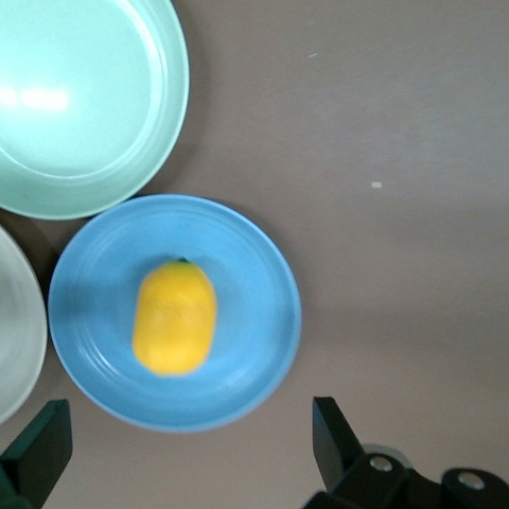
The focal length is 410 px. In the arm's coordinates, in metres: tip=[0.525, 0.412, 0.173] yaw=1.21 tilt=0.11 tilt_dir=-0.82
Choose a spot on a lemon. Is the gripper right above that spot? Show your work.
Lemon: at (175, 318)
Going straight down, the gripper lands at: (211, 300)
Gap right in the image ≈ -0.024 m
Gap up in the image ≈ -0.008 m
Image right, in the arm's axes = (cos(yaw), sin(yaw)) = (cos(1.21), sin(1.21)) = (0.353, 0.936)
Image up, in the arm's axes = (-sin(yaw), cos(yaw)) = (-0.936, 0.353)
Move = gap right × image right + gap up × image up = -0.024 × (0.353, 0.936) + (-0.008) × (-0.936, 0.353) = (-0.001, -0.025) m
Target = tip + move = (0.525, 0.412) + (-0.001, -0.025) = (0.524, 0.387) m
Distance to move = √((-0.001)² + (-0.025)²) = 0.025 m
Lined up (within 0.02 m)? 0.025 ≥ 0.02, so no
